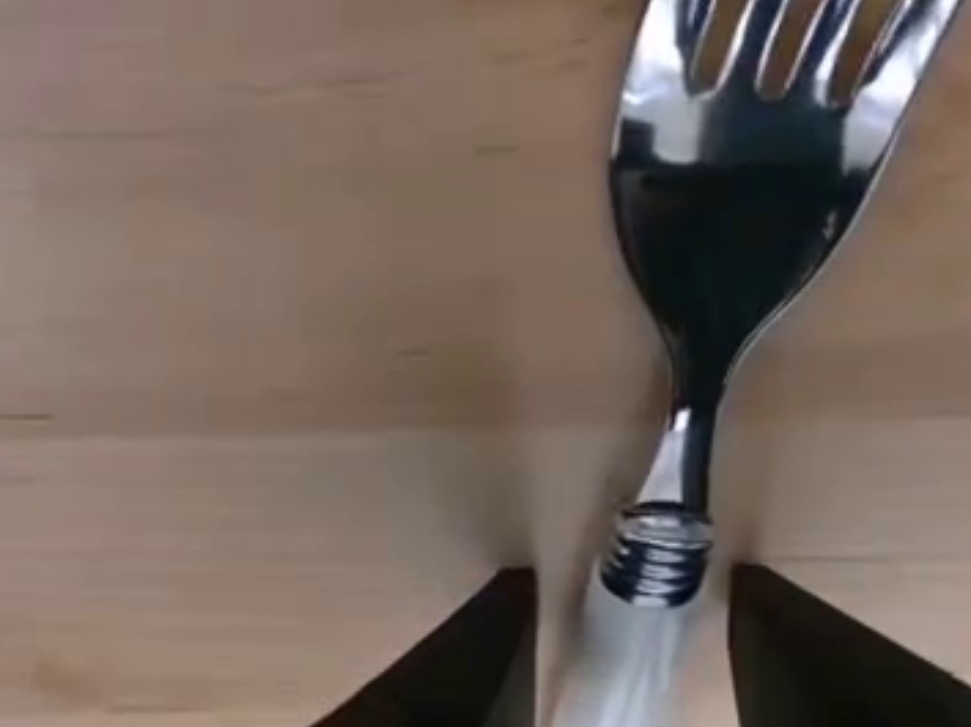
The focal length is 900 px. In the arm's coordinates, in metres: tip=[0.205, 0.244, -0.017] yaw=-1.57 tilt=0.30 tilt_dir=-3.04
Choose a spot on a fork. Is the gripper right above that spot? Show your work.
Fork: pixel (747, 163)
Where the gripper would land: (640, 598)
Gap right in the picture ≈ 0.004 m
Gap up in the picture ≈ 0.056 m
Picture right, in the arm's axes = (cos(yaw), sin(yaw)) = (cos(-1.57), sin(-1.57)) = (0.001, -1.000)
Picture up, in the arm's axes = (-sin(yaw), cos(yaw)) = (1.000, 0.001)
Move = gap right · picture right + gap up · picture up = 0.004 · (0.001, -1.000) + 0.056 · (1.000, 0.001) = (0.056, -0.004) m
New position = tip + move = (0.205, 0.244) + (0.056, -0.004) = (0.261, 0.240) m
Length of the move = √(0.056² + (-0.004)²) = 0.056 m
Lined up (within 0.02 m)? 0.056 ≥ 0.02, so no
